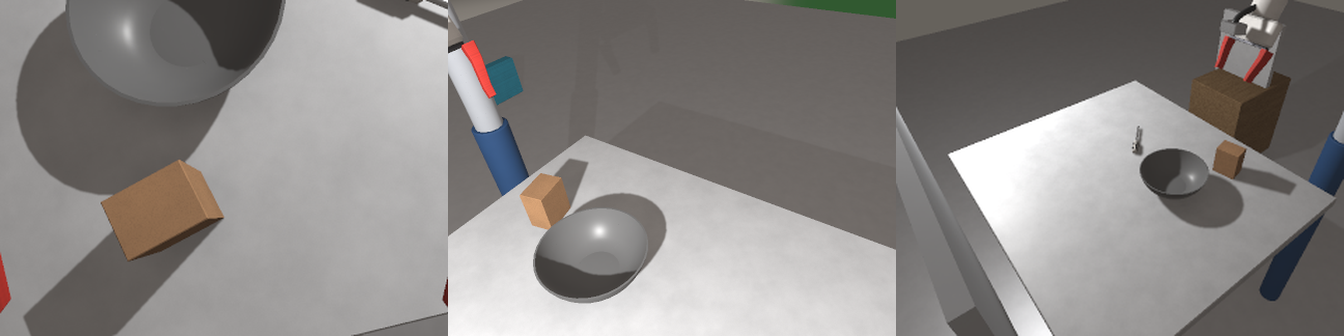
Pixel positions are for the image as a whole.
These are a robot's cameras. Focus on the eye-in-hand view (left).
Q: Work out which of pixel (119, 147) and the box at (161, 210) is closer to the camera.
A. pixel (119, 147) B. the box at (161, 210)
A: B
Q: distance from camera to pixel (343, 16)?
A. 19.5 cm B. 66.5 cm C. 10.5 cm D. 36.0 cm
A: D
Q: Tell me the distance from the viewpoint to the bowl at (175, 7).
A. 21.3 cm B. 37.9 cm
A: B
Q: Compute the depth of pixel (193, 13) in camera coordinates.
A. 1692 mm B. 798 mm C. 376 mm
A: C
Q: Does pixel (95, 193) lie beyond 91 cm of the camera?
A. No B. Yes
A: A
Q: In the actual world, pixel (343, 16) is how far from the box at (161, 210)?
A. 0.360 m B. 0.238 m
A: B
